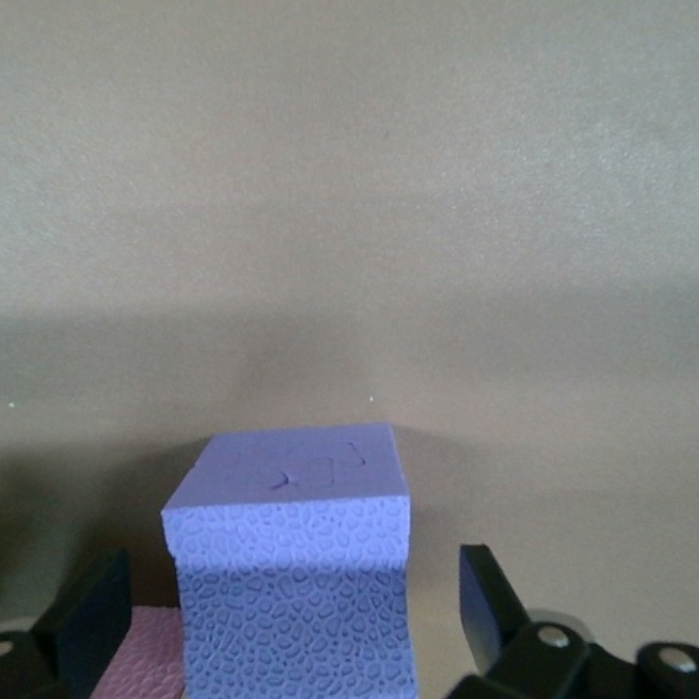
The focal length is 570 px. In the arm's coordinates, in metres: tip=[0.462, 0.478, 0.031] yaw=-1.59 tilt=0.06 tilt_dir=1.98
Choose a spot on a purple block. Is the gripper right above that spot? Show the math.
Purple block: at (294, 575)
Where the gripper would land: (295, 556)
Gap right in the picture ≈ 0.004 m
Gap up in the picture ≈ 0.013 m (measured parallel to the ground, though from here the point appears below the landing spot)
Picture right, in the arm's axes = (cos(yaw), sin(yaw)) = (cos(-1.59), sin(-1.59)) = (-0.019, -1.000)
Picture up, in the arm's axes = (-sin(yaw), cos(yaw)) = (1.000, -0.019)
Move = gap right · picture right + gap up · picture up = 0.004 · (-0.019, -1.000) + 0.013 · (1.000, -0.019) = (0.013, -0.004) m
Goal = tip + move = (0.462, 0.478) + (0.013, -0.004) = (0.475, 0.474) m
Length of the move = √(0.013² + (-0.004)²) = 0.014 m
Lined up (within 0.02 m)? 0.014 < 0.02, so yes
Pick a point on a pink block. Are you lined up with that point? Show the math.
Pink block: at (147, 651)
Where the gripper would land: (295, 556)
Gap right in the picture ≈ -0.053 m
Gap up in the picture ≈ -0.042 m
Picture right, in the arm's axes = (cos(yaw), sin(yaw)) = (cos(-1.59), sin(-1.59)) = (-0.019, -1.000)
Picture up, in the arm's axes = (-sin(yaw), cos(yaw)) = (1.000, -0.019)
Move = gap right · picture right + gap up · picture up = -0.053 · (-0.019, -1.000) + (-0.042) · (1.000, -0.019) = (-0.041, 0.054) m
Goal = tip + move = (0.462, 0.478) + (-0.041, 0.054) = (0.421, 0.532) m
Length of the move = √((-0.041)² + 0.054²) = 0.068 m
Lined up (within 0.02 m)? 0.068 ≥ 0.02, so no
